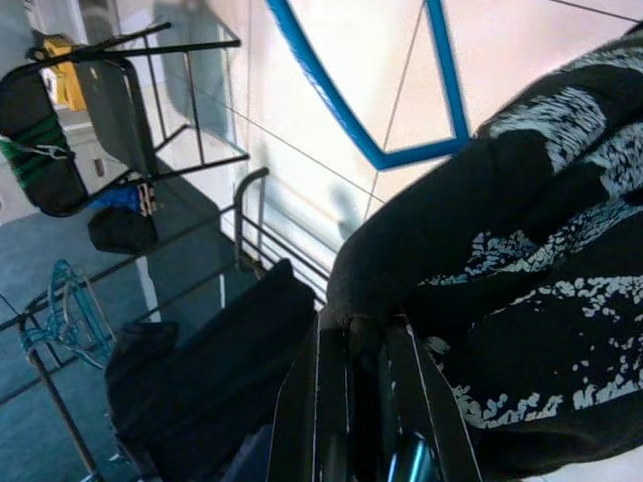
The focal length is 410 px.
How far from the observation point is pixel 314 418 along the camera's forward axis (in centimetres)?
6.7

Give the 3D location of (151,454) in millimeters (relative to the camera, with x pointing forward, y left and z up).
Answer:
(846, 349, -440)

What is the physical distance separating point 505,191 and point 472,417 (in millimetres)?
62

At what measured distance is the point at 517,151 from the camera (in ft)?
0.455

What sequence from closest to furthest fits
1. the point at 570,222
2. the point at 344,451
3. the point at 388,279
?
the point at 344,451
the point at 388,279
the point at 570,222

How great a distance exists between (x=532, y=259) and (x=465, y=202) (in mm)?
35

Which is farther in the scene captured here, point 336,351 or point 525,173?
point 525,173

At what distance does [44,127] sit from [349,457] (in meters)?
1.230

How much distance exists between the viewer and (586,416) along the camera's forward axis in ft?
0.357

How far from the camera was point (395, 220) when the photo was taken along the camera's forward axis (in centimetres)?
10.1

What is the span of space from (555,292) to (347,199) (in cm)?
99.9

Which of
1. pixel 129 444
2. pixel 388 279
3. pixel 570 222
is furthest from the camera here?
pixel 129 444

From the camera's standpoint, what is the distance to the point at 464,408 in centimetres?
10.5

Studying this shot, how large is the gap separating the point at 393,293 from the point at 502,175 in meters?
0.057

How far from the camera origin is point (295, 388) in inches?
2.93

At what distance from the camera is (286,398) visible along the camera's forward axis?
0.073m

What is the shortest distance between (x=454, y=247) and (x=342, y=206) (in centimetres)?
103.0

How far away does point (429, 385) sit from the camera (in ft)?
0.241

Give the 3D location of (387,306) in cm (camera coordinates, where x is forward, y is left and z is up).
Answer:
(9.0, -1.4, -1.4)

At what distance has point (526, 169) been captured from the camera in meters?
0.140

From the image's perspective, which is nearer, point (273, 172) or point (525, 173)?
point (525, 173)

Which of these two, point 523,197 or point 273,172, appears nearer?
point 523,197

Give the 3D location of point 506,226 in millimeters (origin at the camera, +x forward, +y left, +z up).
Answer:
(123, -55, 4)
